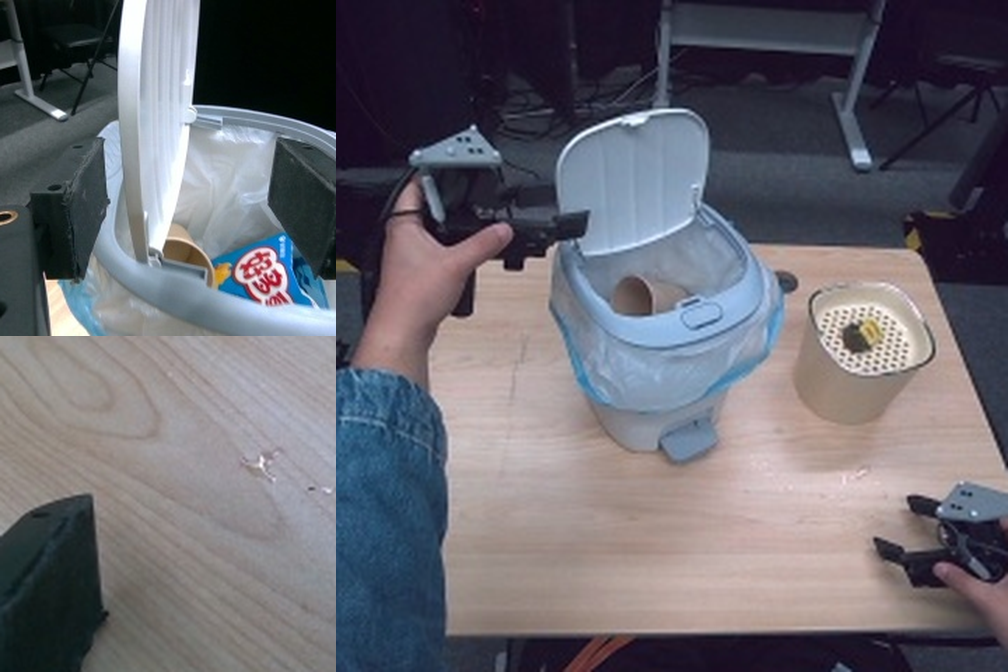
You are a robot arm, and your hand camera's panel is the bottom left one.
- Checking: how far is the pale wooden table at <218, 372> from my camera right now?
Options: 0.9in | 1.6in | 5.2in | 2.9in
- 5.2in
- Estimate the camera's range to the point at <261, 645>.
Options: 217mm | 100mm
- 100mm
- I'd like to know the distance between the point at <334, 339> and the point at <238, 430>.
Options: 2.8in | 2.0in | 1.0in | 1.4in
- 1.4in
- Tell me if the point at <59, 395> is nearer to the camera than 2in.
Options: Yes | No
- No
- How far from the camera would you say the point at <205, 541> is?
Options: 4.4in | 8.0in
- 4.4in
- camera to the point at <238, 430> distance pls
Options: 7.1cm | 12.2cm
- 12.2cm
